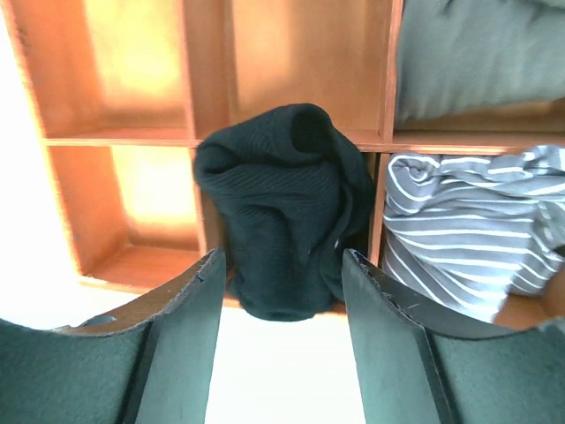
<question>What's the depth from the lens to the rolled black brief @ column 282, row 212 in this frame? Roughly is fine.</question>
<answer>approx. 15 cm</answer>
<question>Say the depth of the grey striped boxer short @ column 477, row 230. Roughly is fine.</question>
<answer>approx. 14 cm</answer>
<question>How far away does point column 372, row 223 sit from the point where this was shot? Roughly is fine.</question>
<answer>approx. 15 cm</answer>
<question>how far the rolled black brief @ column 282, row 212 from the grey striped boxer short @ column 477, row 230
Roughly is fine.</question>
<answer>approx. 8 cm</answer>
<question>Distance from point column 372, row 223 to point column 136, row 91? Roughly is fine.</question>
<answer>approx. 16 cm</answer>
